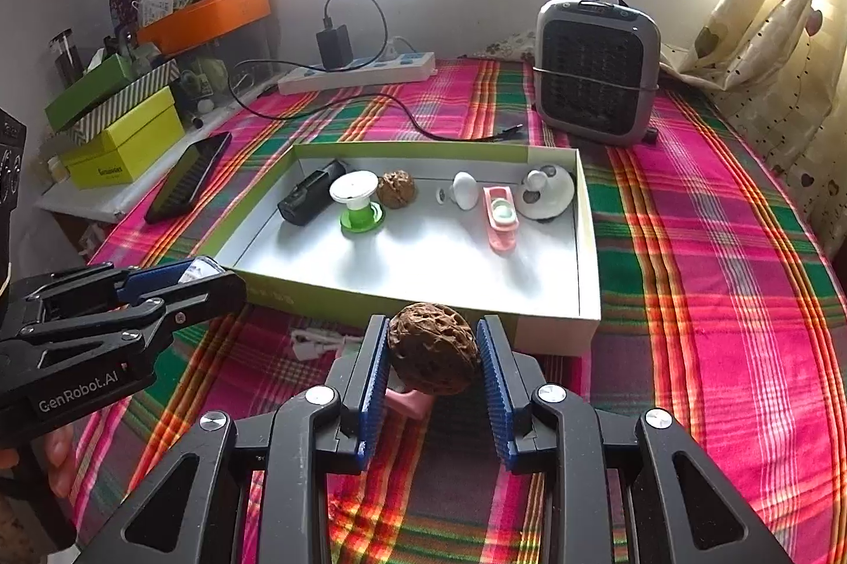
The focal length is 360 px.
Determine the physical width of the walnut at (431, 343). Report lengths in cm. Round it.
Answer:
Around 3 centimeters across.
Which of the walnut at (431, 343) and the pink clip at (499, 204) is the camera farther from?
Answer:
That's the pink clip.
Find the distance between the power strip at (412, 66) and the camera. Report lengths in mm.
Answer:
The camera is 466 millimeters from the power strip at (412, 66).
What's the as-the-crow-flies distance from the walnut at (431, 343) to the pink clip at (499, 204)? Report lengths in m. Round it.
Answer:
0.14 meters
